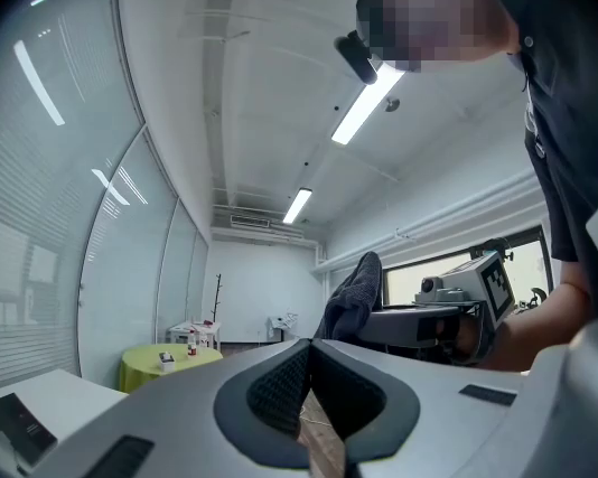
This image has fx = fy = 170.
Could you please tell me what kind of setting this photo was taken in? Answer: An indoor room with white walls
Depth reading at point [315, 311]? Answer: Somewhere near 13.3 ft.
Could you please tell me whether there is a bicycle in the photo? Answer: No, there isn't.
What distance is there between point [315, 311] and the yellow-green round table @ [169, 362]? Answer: 12.1 ft
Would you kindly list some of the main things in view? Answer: A person, gripper jaws, tables, a dark cloth, a coat stand, ceiling lights
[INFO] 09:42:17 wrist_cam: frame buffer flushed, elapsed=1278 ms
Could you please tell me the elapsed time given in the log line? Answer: The elapsed time in the log line is 1278 ms.
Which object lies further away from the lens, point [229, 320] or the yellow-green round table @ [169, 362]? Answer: I think point [229, 320].
